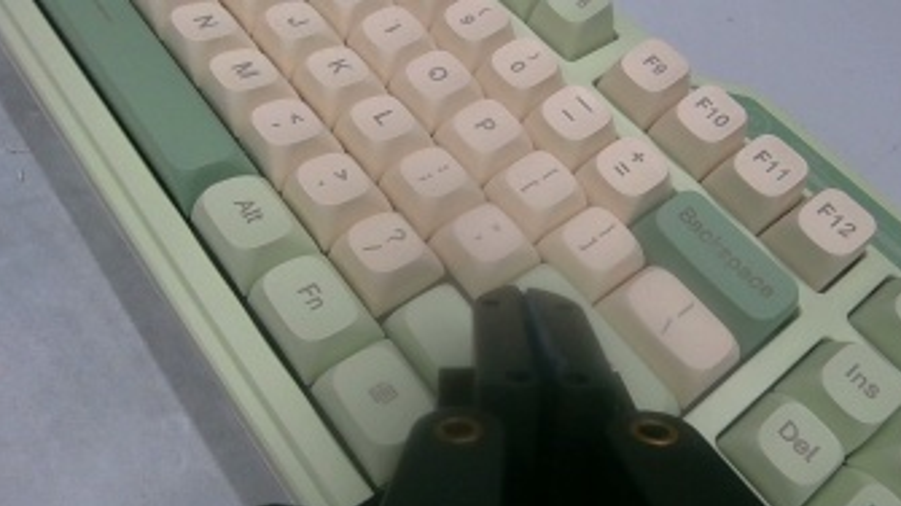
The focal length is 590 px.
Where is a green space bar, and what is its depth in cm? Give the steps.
Pixel: (189, 149)
Endpoints: (114, 110), (176, 67)
Span in the image = sqrt((176 - 114)^2 + (110 - 67)^2) = 75 px
Actual span: about 1.7 cm
Distance from the camera = focal length * actual span / span in the image = 590 * 1.7 / 75 = 13.4 cm
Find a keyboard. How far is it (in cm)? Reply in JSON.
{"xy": [364, 160], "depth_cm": 13.1}
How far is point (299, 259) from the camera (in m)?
0.11
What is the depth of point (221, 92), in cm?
13.1
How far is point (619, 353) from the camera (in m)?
0.11
